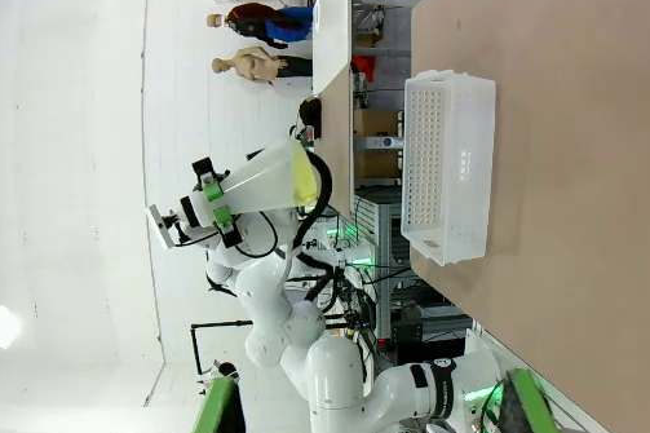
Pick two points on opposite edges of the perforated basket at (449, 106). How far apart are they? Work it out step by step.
True size ~ 28.8 cm
Opposite edges: (443, 264), (451, 72)
Size in pixels = sqrt((451 - 443)**2 + (264 - 72)**2) = 192 px
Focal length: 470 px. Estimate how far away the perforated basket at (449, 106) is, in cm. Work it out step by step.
Depth = focal length * true size / size in pixels = 470 * 28.8 / 192 = 70.5 cm
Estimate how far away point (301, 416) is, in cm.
428.6
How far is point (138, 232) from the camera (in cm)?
475.3
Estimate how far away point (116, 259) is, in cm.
476.7
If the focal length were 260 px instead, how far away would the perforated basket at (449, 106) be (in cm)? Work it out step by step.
Depth = focal length * true size / size in pixels = 260 * 28.8 / 192 = 39.0 cm
